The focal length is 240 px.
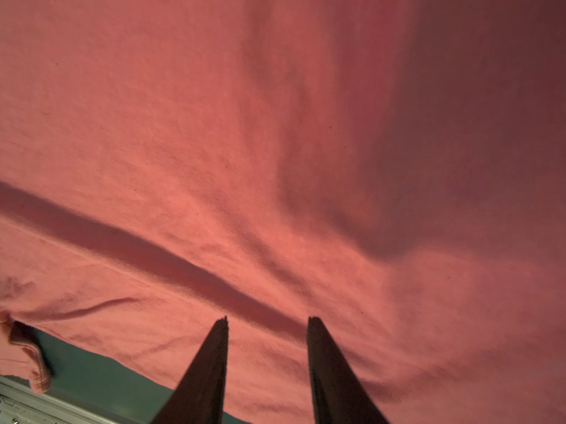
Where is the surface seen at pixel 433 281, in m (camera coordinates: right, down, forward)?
(0.072, 0.031, 0.122)

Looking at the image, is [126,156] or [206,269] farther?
[206,269]

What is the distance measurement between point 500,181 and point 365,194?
0.05 meters

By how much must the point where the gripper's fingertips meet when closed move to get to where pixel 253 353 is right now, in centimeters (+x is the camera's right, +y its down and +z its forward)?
(-1.2, 4.5, 7.0)

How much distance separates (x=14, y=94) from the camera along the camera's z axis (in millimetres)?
114

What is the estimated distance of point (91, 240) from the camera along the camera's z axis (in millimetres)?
143

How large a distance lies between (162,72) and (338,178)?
90 millimetres

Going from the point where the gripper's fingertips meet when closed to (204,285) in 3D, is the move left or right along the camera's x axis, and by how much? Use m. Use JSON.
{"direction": "left", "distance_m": 0.040}

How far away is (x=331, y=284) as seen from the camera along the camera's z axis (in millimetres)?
133

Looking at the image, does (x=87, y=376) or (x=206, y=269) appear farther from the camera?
(x=87, y=376)

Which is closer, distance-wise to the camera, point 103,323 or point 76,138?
point 76,138

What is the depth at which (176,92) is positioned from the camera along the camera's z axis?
0.10 metres

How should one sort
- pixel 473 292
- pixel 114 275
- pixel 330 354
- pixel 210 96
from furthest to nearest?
pixel 114 275, pixel 473 292, pixel 210 96, pixel 330 354

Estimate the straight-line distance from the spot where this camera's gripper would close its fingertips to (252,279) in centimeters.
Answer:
4.5

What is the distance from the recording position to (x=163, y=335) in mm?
176

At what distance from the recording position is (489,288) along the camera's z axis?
11.9 centimetres

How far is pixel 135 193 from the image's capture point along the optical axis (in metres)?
0.13

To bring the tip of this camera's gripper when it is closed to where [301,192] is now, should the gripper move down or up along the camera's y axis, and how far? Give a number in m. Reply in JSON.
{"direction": "up", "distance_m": 0.054}

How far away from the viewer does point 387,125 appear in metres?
0.10

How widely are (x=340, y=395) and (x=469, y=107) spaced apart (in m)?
0.10

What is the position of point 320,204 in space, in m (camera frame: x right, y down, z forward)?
(0.017, -0.004, 0.115)

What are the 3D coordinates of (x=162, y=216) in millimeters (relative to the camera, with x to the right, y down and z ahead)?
(-69, 2, 130)

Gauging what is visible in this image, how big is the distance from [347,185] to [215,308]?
0.11 metres

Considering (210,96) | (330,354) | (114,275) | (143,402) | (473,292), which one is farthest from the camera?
(143,402)

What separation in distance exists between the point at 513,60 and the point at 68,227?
230mm

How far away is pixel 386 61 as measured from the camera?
89mm

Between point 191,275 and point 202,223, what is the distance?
0.119ft
